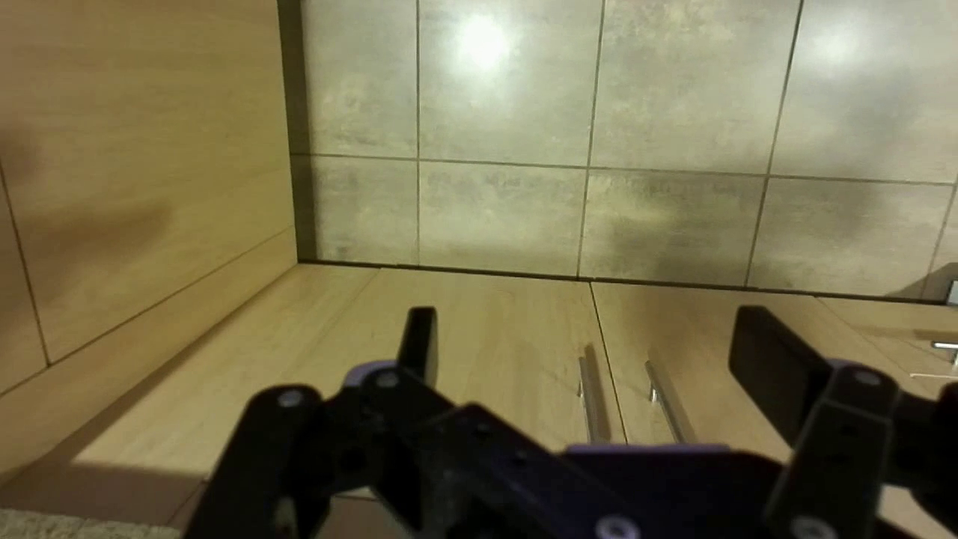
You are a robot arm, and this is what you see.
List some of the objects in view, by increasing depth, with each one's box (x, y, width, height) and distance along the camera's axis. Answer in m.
light wooden cabinet: [0, 200, 46, 194]; 0.515 m
light wooden cabinet: [0, 0, 292, 361]; 0.657 m
light wooden cabinet: [0, 265, 625, 259]; 0.800 m
light wooden cabinet: [594, 284, 357, 255]; 0.866 m
light wooden cabinet: [820, 298, 138, 100]; 0.893 m

